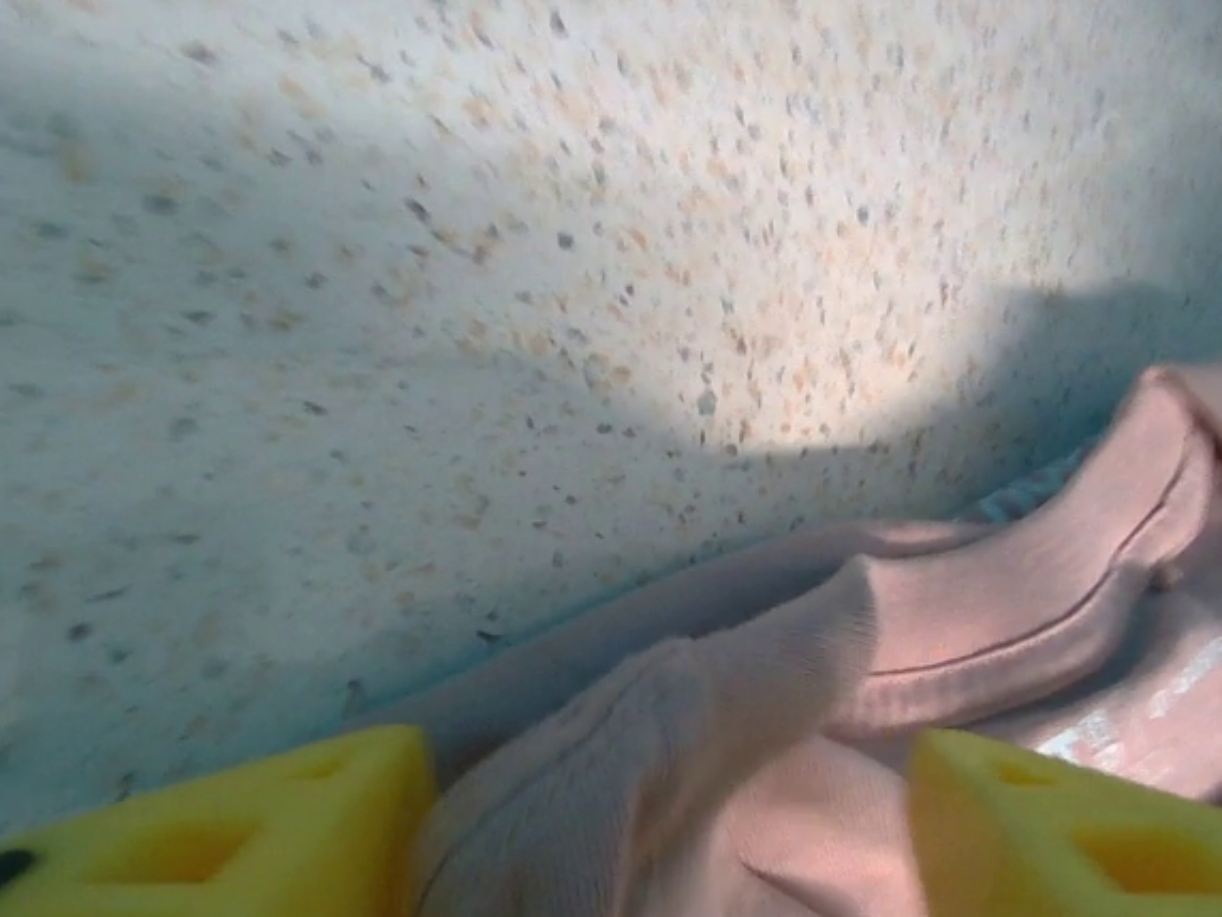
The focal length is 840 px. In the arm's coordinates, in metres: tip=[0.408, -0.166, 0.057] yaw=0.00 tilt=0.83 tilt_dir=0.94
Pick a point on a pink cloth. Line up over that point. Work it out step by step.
Pink cloth: pixel (684, 811)
Where the gripper would land: (664, 772)
Error right in the image ≈ 0.003 m
Error up in the image ≈ -0.005 m
Image right, in the arm's axes = (cos(yaw), sin(yaw)) = (cos(0.00), sin(0.00)) = (1.000, 0.000)
Image up, in the arm's axes = (-sin(yaw), cos(yaw)) = (0.000, 1.000)
Move = error right × image right + error up × image up = 0.003 × (1.000, 0.000) + (-0.005) × (0.000, 1.000) = (0.003, -0.005) m
Target = tip + move = (0.408, -0.166) + (0.003, -0.005) = (0.411, -0.171) m
Distance to move = √(0.003² + (-0.005)²) = 0.006 m
Already lined up (within 0.02 m)? 0.006 < 0.02, so yes
